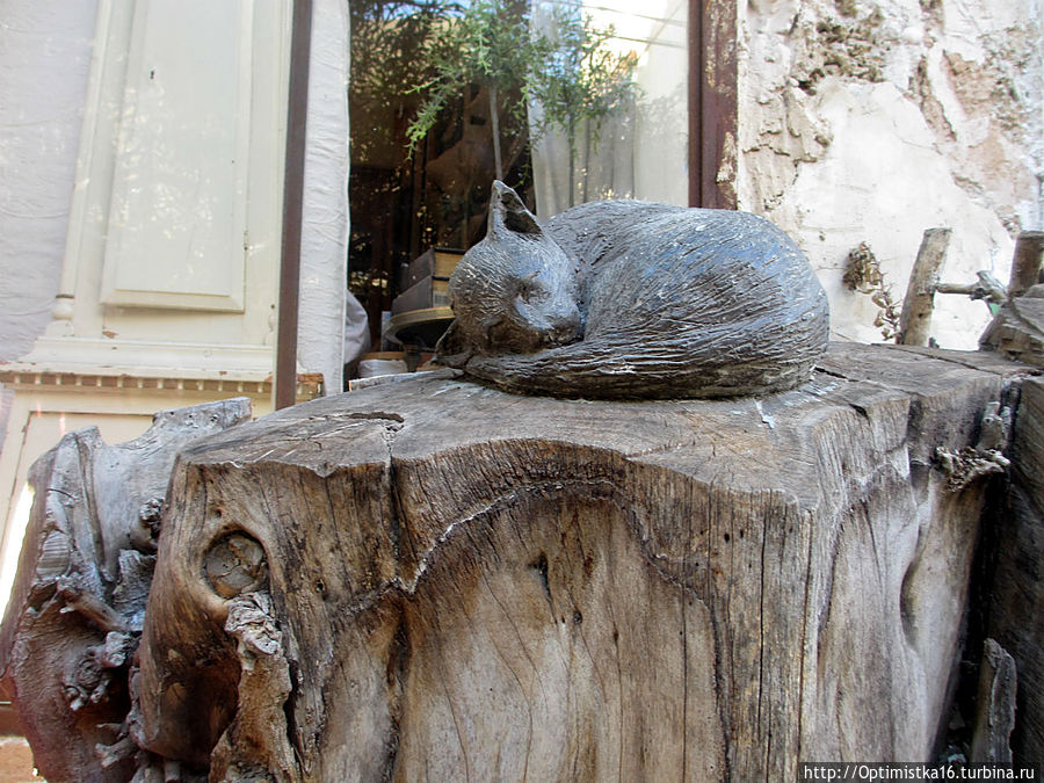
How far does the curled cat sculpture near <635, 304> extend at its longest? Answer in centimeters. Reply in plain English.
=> That's around 33.0 centimeters.
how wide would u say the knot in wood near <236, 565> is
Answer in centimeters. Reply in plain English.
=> I'd put it at 5.2 centimeters.
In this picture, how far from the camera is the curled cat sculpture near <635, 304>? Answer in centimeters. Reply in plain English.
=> That's 75.3 centimeters.
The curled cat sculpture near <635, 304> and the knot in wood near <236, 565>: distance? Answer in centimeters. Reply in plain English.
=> It comes to 38.9 centimeters.
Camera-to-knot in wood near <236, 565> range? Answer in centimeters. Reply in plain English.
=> Depth: 68.0 centimeters.
